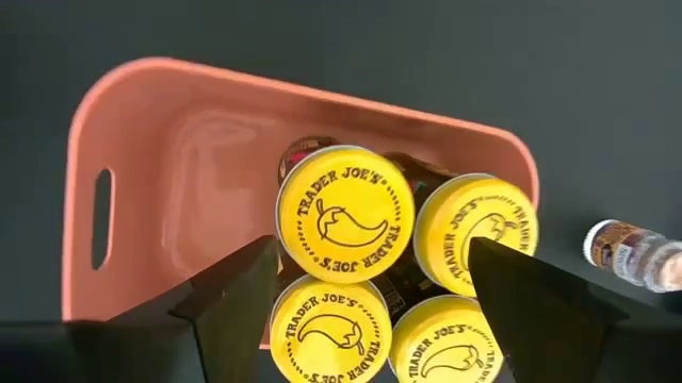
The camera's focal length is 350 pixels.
Question: If this shot were displayed mirrored, like a selfie preview, is the bright yellow lid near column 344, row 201 on the right or left of the yellow-lidded jar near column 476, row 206?
1. right 2. left
Answer: 1

Question: Sliding the bright yellow lid toward the yellow-lidded jar? Push it left or right, as the camera sees it?
1. right 2. left
Answer: 1

Question: If you pull the coral plastic tray near column 188, row 127 toward the centre of the photo, on which side of it are you, right or left?
1. right 2. left
Answer: 1

